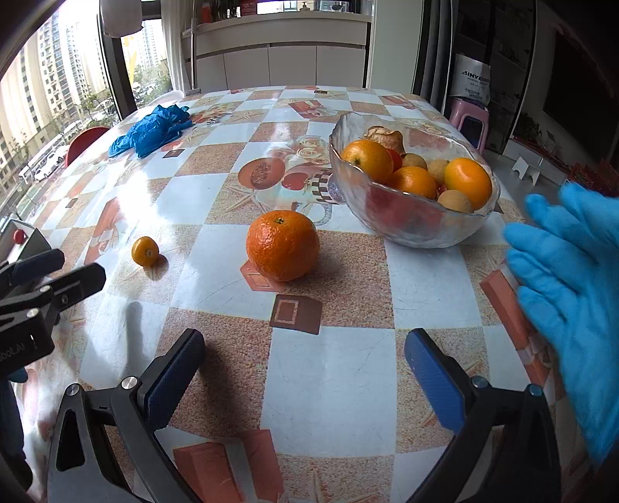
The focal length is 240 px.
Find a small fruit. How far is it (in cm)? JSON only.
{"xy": [145, 250], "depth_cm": 13.0}
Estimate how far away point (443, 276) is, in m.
0.134
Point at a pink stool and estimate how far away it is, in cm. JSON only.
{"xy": [469, 119], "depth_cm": 101.5}
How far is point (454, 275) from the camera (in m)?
0.134
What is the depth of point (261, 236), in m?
0.113
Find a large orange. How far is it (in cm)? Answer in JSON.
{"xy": [282, 245], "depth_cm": 11.1}
